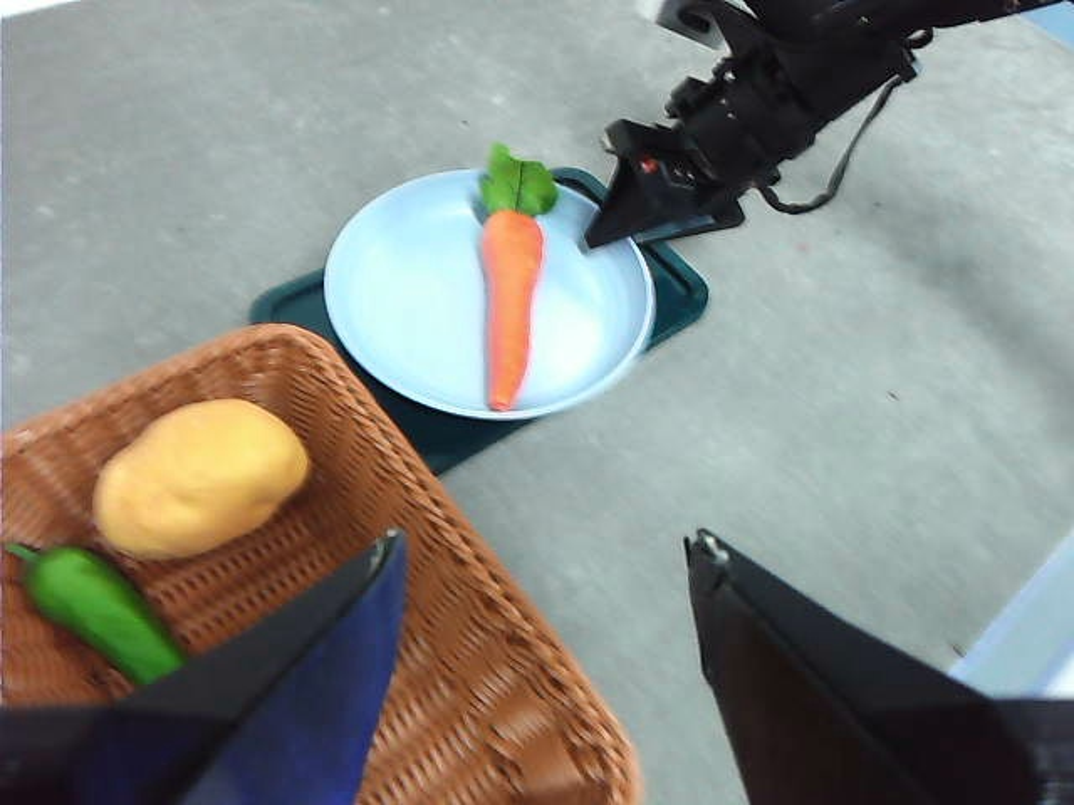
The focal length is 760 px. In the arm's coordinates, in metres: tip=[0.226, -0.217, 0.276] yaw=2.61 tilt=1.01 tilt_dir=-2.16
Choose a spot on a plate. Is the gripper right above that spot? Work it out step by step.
Plate: pixel (405, 302)
Where the gripper would land: below the image
Offset right in the image ≈ -0.072 m
Offset up in the image ≈ 0.302 m
Image right, in the arm's axes = (cos(yaw), sin(yaw)) = (cos(2.61), sin(2.61)) = (-0.862, 0.507)
Image up, in the arm's axes = (-sin(yaw), cos(yaw)) = (-0.507, -0.862)
Move = offset right · image right + offset up · image up = -0.072 · (-0.862, 0.507) + 0.302 · (-0.507, -0.862) = (-0.091, -0.297) m
Goal = tip + move = (0.226, -0.217) + (-0.091, -0.297) = (0.135, -0.514) m
Distance to move = √((-0.091)² + (-0.297)²) = 0.311 m
Lined up (within 0.02 m)? 0.311 ≥ 0.02, so no
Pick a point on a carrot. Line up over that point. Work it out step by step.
Carrot: pixel (512, 302)
Where the gripper would land: below the image
Offset right in the image ≈ -0.002 m
Offset up in the image ≈ 0.292 m
Image right, in the arm's axes = (cos(yaw), sin(yaw)) = (cos(2.61), sin(2.61)) = (-0.862, 0.507)
Image up, in the arm's axes = (-sin(yaw), cos(yaw)) = (-0.507, -0.862)
Move = offset right · image right + offset up · image up = -0.002 · (-0.862, 0.507) + 0.292 · (-0.507, -0.862) = (-0.146, -0.253) m
Goal = tip + move = (0.226, -0.217) + (-0.146, -0.253) = (0.080, -0.470) m
Distance to move = √((-0.146)² + (-0.253)²) = 0.292 m
Lined up before the move (within 0.02 m)? 0.292 ≥ 0.02, so no
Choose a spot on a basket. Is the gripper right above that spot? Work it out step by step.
Basket: pixel (422, 555)
Where the gripper would land: below the image
Offset right in the image ≈ -0.041 m
Offset up in the image ≈ 0.111 m
Image right, in the arm's axes = (cos(yaw), sin(yaw)) = (cos(2.61), sin(2.61)) = (-0.862, 0.507)
Image up, in the arm's axes = (-sin(yaw), cos(yaw)) = (-0.507, -0.862)
Move = offset right · image right + offset up · image up = -0.041 · (-0.862, 0.507) + 0.111 · (-0.507, -0.862) = (-0.021, -0.116) m
Goal = tip + move = (0.226, -0.217) + (-0.021, -0.116) = (0.205, -0.333) m
Distance to move = √((-0.021)² + (-0.116)²) = 0.118 m
Lined up (within 0.02 m)? 0.118 ≥ 0.02, so no
